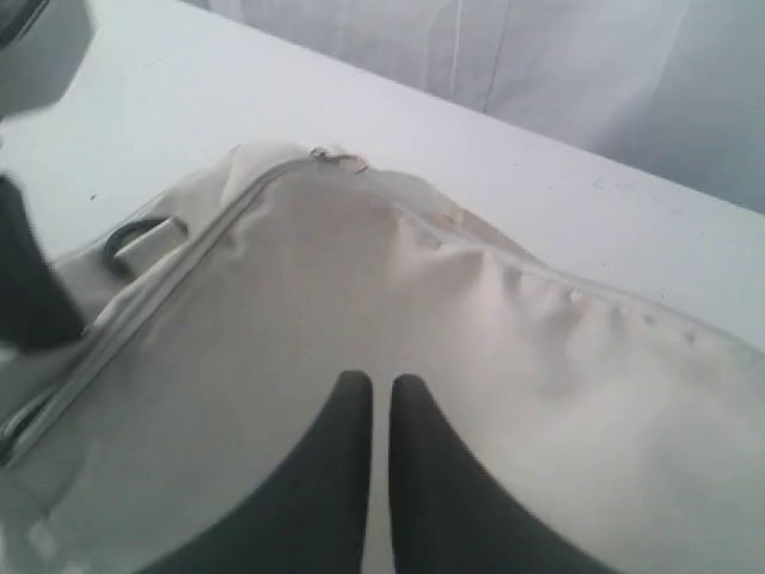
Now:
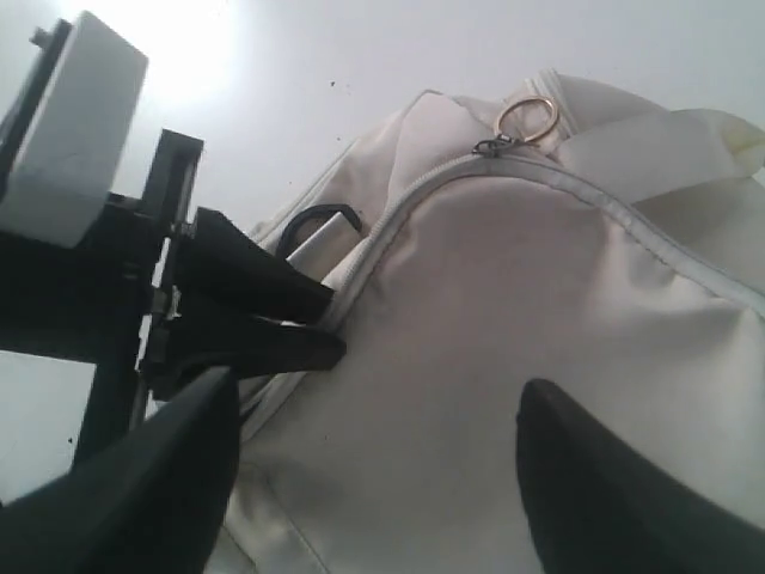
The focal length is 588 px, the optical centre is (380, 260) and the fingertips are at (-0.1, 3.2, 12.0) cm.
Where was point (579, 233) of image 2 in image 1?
[378, 225]
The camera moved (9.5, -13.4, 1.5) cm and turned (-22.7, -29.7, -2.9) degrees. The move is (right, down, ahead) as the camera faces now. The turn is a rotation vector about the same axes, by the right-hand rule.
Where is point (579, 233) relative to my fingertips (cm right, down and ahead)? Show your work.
Match in image 1: (378, 225)
Lens distortion: small
Without the rotation = (378, 225) rotated by (22.7, 29.7, 2.9) degrees = (749, -53)
Shift in y = -53 − 233 = -286 px
Pixels from centre = -53 − 260 = -313 px
Depth = (focal length × move down − pixels from centre × move ahead) ÷ shift = (588 × (-13.4) − (-313) × 1.5) ÷ (-286) = (-7879.2 − (-469.5)) ÷ (-286) = -7409.7 ÷ (-286) = 25.9 cm
Right of the camera = (x − centre x) × depth ÷ focal length = (579 − 380) × 25.9 ÷ 588 = 8.8 cm
Down from the camera = (y − centre y) × depth ÷ focal length = (233 − 260) × 25.9 ÷ 588 = -1.2 cm
Offset = (right, down, depth) − fingertips = (8.8, -1.2, 25.9) − (-0.1, 3.2, 12.0) = (8.9, -4.4, 13.9) cm
Would closing now pinch that exact spot? no
